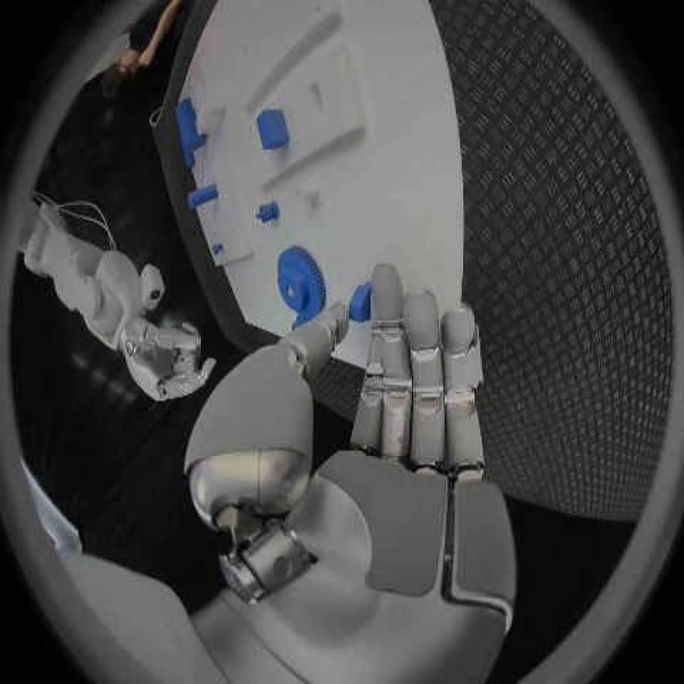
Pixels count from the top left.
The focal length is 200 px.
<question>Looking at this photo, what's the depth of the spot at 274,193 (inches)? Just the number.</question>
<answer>6</answer>
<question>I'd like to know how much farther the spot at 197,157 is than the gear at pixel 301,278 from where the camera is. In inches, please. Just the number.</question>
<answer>1</answer>
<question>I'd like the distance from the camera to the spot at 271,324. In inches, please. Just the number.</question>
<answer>11</answer>
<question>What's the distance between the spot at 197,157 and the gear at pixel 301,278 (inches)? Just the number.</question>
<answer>11</answer>
